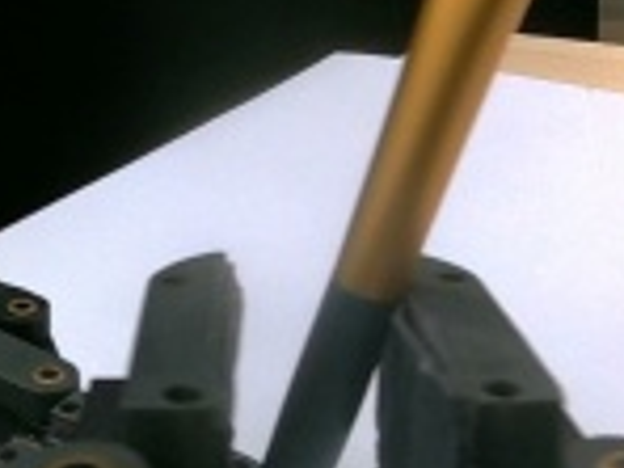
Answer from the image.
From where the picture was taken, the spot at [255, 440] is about 29.4 cm away.
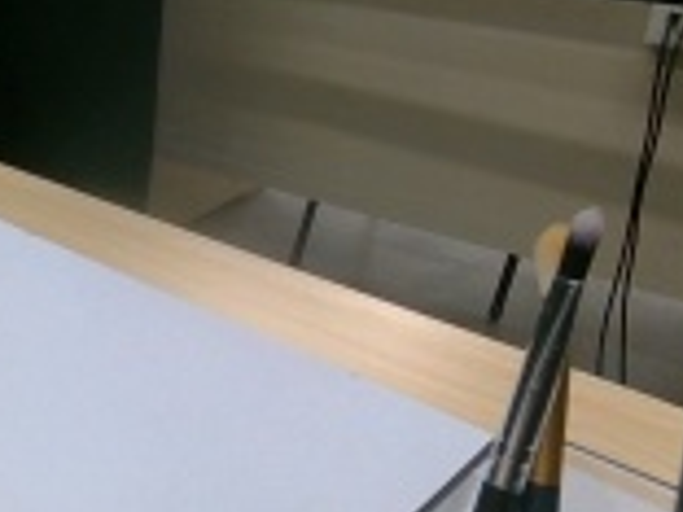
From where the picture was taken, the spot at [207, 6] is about 171.2 cm away.
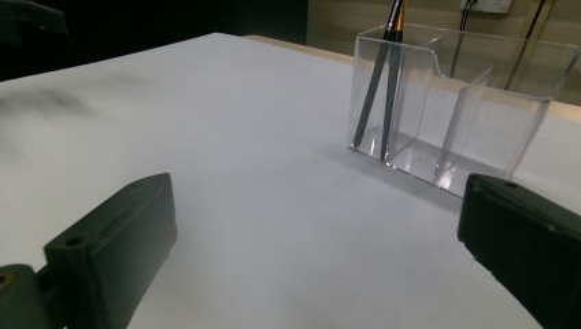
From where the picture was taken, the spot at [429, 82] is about 19.7 cm away.
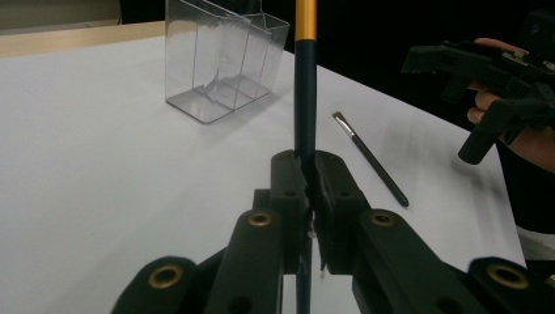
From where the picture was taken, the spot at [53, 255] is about 14.8 cm away.
